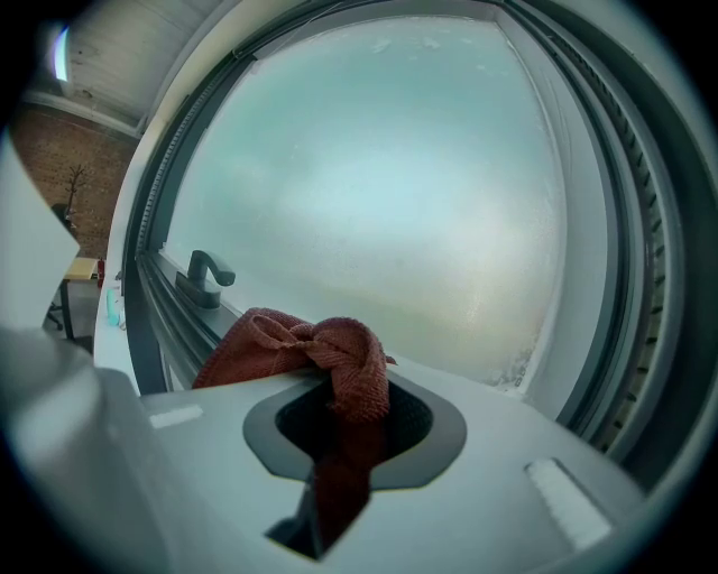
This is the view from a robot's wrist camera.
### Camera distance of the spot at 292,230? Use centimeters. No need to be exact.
Roughly 16 cm

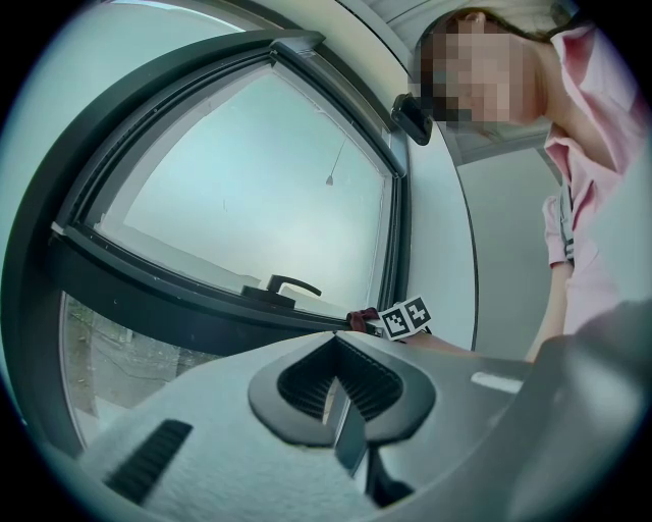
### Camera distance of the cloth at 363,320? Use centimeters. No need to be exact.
Roughly 39 cm

